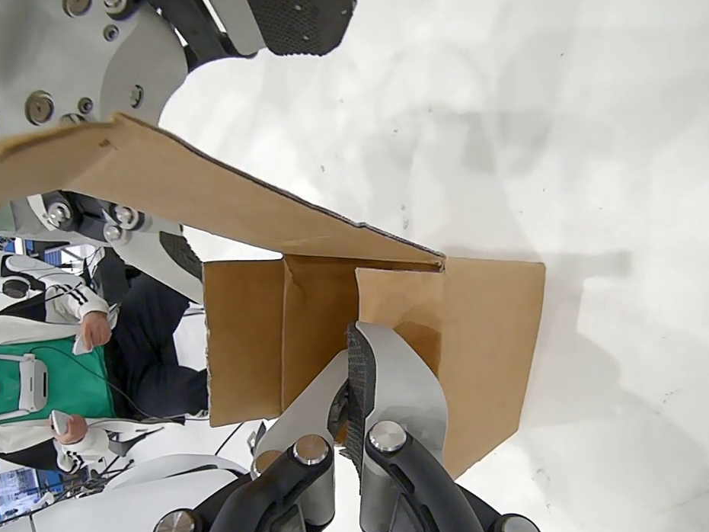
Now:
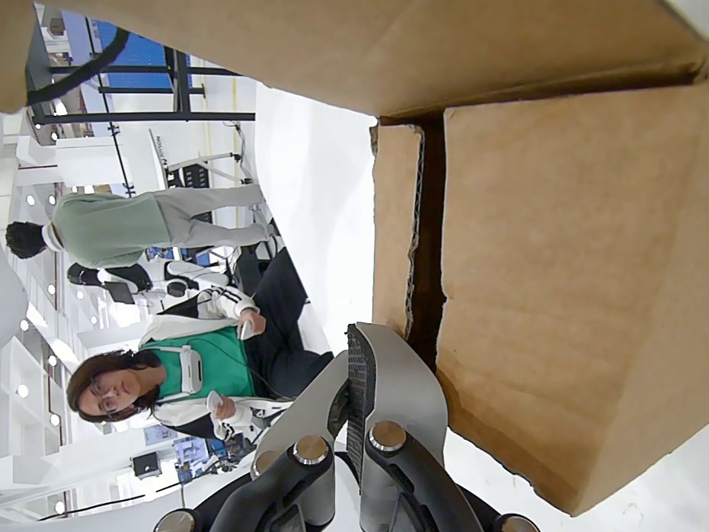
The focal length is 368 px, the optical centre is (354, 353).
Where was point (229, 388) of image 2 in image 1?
[83, 407]
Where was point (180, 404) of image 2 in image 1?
[14, 425]
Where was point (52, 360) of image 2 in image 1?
out of view
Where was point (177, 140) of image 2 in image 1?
hidden
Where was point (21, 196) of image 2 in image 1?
out of view
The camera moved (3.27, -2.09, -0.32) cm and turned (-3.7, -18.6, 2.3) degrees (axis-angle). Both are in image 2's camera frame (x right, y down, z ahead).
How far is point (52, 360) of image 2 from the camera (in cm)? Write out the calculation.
In image 1: out of view, so can't triangulate
Estimated depth ≈ 394.7 cm
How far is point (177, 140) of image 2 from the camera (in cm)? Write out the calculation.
In image 1: hidden, so can't triangulate
Estimated depth ≈ 285.7 cm
